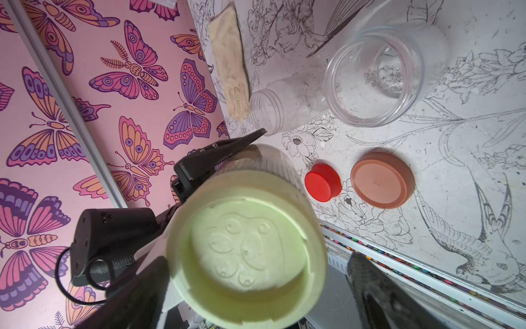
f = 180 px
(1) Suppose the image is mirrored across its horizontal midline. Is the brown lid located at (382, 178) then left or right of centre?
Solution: right
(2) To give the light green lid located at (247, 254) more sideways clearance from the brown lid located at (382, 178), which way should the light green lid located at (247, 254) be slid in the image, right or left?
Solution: left
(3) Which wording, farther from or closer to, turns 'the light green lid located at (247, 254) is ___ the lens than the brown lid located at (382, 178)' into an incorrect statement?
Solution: farther from
